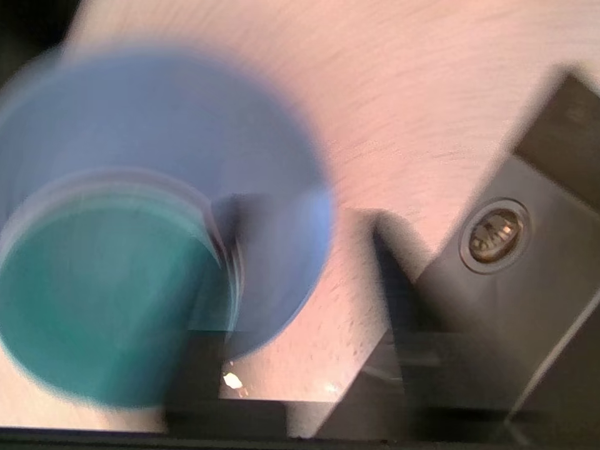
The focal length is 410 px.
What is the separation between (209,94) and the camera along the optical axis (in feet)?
0.786

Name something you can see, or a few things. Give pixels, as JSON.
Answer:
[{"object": "teal bowl", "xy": [104, 300]}]

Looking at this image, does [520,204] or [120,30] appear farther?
[520,204]

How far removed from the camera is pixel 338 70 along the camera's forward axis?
0.273 metres

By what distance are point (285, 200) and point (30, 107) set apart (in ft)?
0.516

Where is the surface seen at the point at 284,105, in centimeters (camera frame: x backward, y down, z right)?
(-26.4, -7.8, -1.1)

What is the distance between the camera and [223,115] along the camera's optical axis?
0.798 feet

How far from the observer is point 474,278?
2.103 feet

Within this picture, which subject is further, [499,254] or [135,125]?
[499,254]

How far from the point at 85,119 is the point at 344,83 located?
164 millimetres

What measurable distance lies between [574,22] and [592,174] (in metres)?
0.278

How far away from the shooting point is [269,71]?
257 millimetres

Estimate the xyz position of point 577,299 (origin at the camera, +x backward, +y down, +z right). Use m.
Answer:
(-0.719, 0.127, 0.471)

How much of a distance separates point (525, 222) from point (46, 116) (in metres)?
0.644

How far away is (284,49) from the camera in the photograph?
0.258 metres

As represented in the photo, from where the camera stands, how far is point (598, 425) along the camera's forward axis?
63.7 centimetres

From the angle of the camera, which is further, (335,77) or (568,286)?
(568,286)

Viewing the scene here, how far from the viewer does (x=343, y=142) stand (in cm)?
28.8
